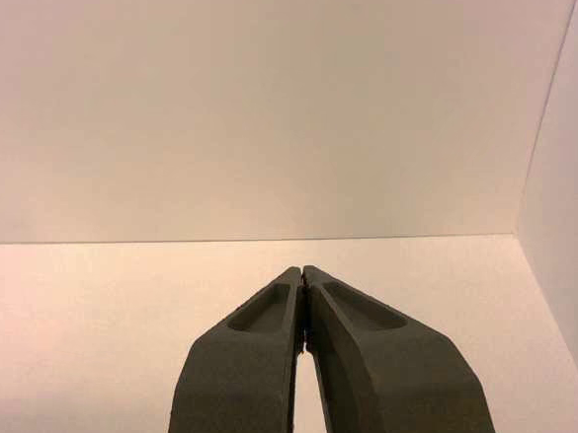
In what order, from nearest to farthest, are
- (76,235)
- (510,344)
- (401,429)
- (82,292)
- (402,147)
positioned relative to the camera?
1. (401,429)
2. (510,344)
3. (402,147)
4. (82,292)
5. (76,235)

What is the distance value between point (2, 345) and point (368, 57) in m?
0.65

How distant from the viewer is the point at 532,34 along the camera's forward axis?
0.50 m

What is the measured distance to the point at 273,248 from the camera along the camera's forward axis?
70.0cm

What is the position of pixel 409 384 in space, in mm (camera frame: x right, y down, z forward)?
(20, 28, 72)

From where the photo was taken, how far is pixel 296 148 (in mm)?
609

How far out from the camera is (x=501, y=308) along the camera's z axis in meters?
0.56

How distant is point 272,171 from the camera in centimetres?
63.7

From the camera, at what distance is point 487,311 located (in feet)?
1.84

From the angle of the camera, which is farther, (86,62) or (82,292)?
(82,292)

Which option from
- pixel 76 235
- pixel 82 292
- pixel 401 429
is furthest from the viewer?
pixel 76 235

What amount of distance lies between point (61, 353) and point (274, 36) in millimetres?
519

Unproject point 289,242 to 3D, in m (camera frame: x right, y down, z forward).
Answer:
(0.002, 0.043, 0.707)

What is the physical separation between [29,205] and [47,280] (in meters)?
0.14

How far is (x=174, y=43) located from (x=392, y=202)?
1.269ft

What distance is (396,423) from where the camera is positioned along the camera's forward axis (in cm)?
7.0

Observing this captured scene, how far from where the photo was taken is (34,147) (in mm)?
656

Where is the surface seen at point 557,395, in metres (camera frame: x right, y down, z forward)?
(0.295, 0.196, 0.468)

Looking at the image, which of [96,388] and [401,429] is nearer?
[401,429]

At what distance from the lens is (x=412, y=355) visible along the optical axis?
7.8 centimetres

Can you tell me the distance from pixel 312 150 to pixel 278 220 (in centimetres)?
14.4

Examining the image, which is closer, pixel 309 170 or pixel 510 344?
pixel 510 344

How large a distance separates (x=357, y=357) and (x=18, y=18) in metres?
0.65
